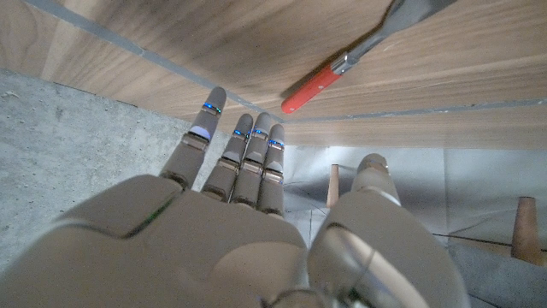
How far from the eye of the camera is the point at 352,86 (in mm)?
181

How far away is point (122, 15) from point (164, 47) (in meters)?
0.031

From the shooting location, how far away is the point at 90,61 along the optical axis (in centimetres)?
18.6

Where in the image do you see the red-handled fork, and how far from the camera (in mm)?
[320, 84], 154 mm

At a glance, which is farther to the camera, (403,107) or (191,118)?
(191,118)

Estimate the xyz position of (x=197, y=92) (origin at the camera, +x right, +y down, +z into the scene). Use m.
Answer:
(-0.097, -0.079, 0.242)

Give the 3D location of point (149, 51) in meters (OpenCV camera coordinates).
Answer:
(-0.105, -0.084, 0.160)

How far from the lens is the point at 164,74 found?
0.198m

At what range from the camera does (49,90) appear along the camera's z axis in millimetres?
264

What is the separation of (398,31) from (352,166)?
44.0 cm

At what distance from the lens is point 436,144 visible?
36.8cm

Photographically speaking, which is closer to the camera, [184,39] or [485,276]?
[184,39]

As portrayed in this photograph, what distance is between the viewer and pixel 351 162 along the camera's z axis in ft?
1.687

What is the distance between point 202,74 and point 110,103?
0.237 metres

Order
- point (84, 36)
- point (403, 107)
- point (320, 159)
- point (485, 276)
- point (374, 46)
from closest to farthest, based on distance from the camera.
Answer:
1. point (374, 46)
2. point (84, 36)
3. point (403, 107)
4. point (485, 276)
5. point (320, 159)

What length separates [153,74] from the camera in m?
0.202

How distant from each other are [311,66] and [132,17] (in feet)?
0.418

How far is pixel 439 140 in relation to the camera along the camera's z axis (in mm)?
339
